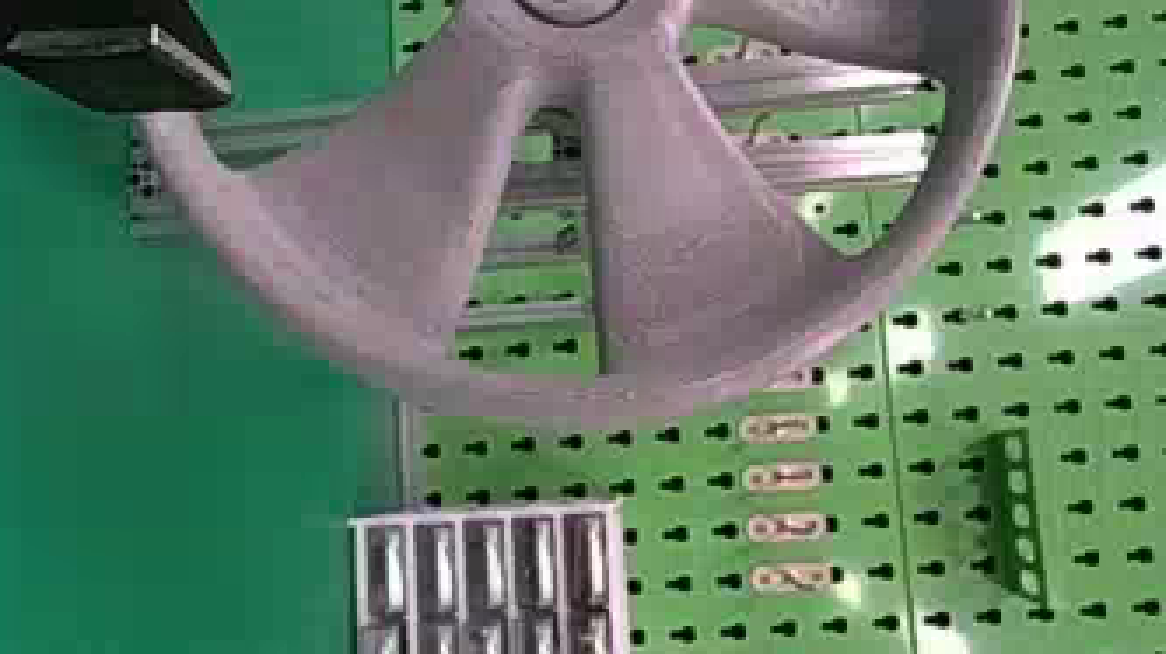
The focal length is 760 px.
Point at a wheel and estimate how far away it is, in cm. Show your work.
Location: (351, 225)
Endpoints: (180, 197), (964, 197)
Span in the image = 964 - 180 = 784 px
True span ~ 23.7 cm
Distance from the camera = focal length * true span / span in the image = 760 * 23.7 / 784 = 23.0 cm
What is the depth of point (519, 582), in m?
0.617
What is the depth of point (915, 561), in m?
0.744
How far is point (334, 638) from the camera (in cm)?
60.1
